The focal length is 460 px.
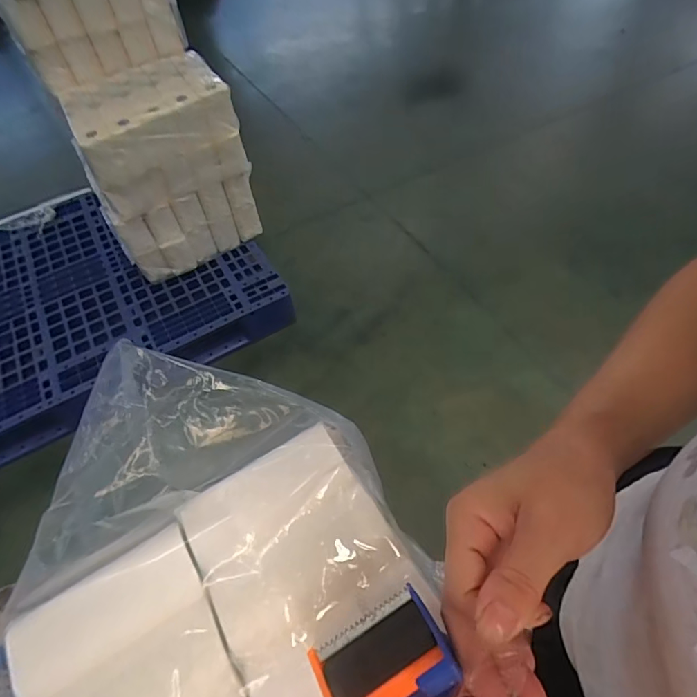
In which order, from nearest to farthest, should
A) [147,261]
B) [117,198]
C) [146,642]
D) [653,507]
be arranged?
1. [653,507]
2. [146,642]
3. [117,198]
4. [147,261]

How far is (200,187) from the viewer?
141.9cm

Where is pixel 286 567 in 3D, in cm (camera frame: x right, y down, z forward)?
(-4.2, 15.0, 31.8)

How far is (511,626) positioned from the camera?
0.20 metres

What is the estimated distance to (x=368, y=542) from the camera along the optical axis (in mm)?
325

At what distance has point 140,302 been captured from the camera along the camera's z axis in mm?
1531

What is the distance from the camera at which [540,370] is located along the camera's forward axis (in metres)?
1.53

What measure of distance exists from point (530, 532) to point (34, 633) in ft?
1.10

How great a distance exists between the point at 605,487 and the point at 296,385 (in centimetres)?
134.0

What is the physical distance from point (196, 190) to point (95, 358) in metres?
0.59

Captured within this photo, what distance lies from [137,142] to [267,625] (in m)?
1.24

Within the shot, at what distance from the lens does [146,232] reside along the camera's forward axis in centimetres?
142.1

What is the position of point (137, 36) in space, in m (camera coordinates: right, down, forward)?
(-0.573, -0.846, 1.262)

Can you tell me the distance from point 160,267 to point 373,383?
31.35 inches

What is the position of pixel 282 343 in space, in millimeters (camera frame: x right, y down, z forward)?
(-226, -18, 1589)

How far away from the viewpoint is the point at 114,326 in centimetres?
148.8

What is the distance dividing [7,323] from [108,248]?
1.297ft

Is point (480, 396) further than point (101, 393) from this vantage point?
Yes

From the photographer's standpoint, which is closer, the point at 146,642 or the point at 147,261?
the point at 146,642

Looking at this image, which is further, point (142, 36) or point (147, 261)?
point (147, 261)

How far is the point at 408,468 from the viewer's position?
1424 mm

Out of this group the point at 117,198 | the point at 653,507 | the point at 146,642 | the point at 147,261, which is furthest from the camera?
the point at 147,261

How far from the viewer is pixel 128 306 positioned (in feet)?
5.01
